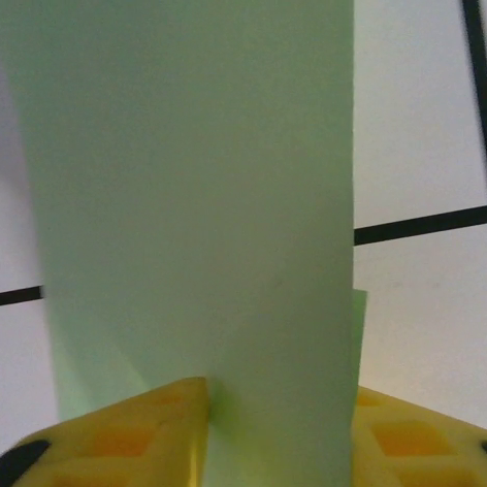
left or right for the green paper located at (186, 126) left
How far ahead of the fingertips is the green paper located at (186, 126), measured along the gripper's pointing direction? 34 millimetres
